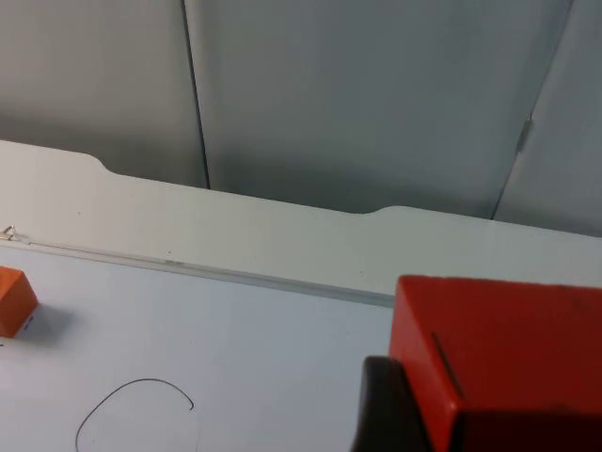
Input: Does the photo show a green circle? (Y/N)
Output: N
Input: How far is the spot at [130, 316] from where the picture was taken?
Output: 0.603 m
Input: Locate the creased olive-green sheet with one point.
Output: creased olive-green sheet not found
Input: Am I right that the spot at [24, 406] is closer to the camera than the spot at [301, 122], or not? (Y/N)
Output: Y
